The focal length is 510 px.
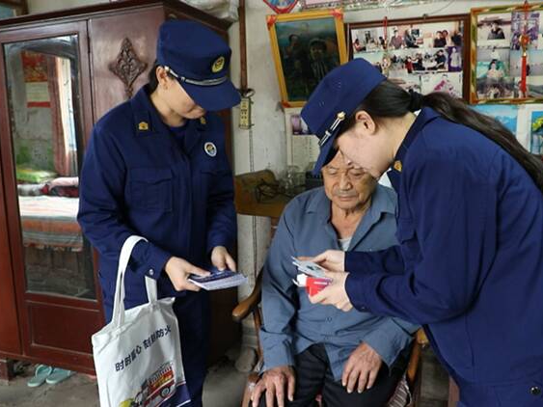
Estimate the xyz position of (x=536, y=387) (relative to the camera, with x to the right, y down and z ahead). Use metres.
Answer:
(0.54, 0.38, 1.02)

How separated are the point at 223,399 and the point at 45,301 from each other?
110cm

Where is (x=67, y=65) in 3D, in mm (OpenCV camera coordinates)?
(-1013, -690, 2551)

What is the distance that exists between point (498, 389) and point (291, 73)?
2.07 meters

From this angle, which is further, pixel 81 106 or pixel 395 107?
pixel 81 106

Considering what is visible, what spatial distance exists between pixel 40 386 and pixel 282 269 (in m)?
1.88

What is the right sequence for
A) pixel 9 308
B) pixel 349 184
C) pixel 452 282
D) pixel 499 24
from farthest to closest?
1. pixel 9 308
2. pixel 499 24
3. pixel 349 184
4. pixel 452 282

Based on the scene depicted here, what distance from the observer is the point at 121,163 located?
1645mm

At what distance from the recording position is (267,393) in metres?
1.67

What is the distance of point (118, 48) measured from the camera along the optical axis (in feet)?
7.80

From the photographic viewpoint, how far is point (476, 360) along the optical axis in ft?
3.47

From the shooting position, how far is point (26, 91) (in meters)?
2.69

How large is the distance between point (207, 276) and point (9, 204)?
5.50ft

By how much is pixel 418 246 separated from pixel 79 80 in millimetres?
2022

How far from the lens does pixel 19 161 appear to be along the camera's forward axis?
8.98 ft

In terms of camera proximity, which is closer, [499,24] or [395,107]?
[395,107]

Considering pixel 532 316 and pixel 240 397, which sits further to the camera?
pixel 240 397

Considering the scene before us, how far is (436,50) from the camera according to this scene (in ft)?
8.26

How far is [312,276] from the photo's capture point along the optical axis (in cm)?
130

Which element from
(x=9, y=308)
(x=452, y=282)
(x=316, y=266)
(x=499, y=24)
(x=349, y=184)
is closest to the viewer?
(x=452, y=282)

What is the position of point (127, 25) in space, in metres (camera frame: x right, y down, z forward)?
(-0.66, -0.81, 2.33)

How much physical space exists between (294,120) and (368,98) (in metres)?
1.85

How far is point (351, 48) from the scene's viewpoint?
267 centimetres
